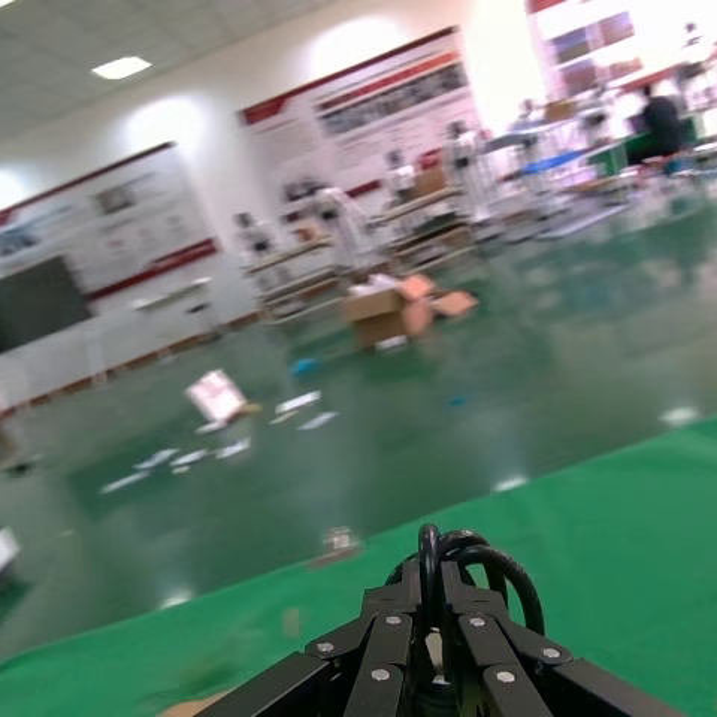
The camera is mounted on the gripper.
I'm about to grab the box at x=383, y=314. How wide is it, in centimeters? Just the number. 36
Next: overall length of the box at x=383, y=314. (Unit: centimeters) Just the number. 61
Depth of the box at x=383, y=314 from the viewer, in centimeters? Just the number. 442
